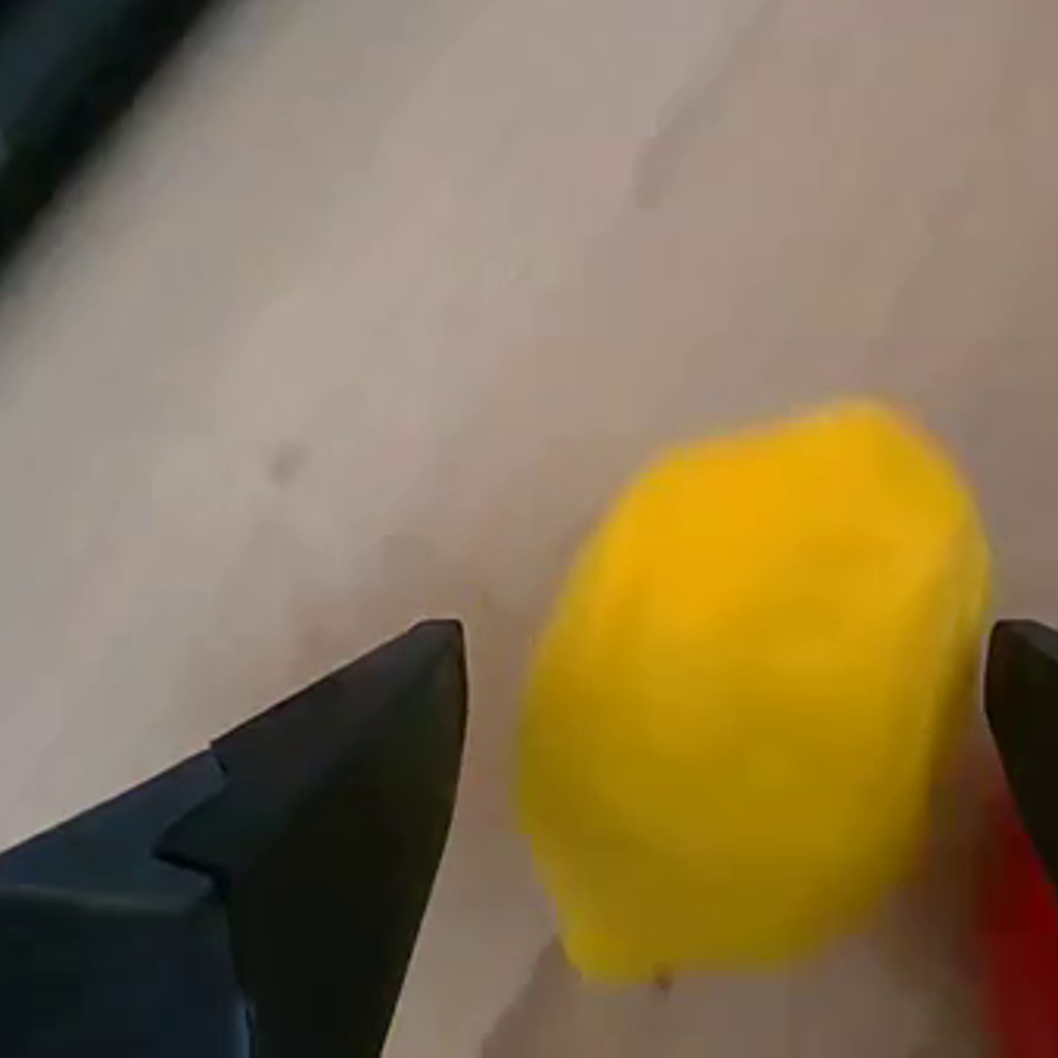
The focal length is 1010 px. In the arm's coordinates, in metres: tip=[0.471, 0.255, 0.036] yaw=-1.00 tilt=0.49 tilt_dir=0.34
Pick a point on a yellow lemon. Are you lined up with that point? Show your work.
Yellow lemon: pixel (751, 673)
Going straight down, the gripper lands at: (733, 683)
Gap right in the image ≈ -0.001 m
Gap up in the image ≈ 0.002 m
Image right, in the arm's axes = (cos(yaw), sin(yaw)) = (cos(-1.00), sin(-1.00)) = (0.540, -0.841)
Image up, in the arm's axes = (-sin(yaw), cos(yaw)) = (0.841, 0.540)
Move = gap right × image right + gap up × image up = -0.001 × (0.540, -0.841) + 0.002 × (0.841, 0.540) = (0.001, 0.002) m
New position = tip + move = (0.471, 0.255) + (0.001, 0.002) = (0.472, 0.257) m
Length of the move = √(0.001² + 0.002²) = 0.002 m
Lined up (within 0.02 m)? 0.002 < 0.02, so yes
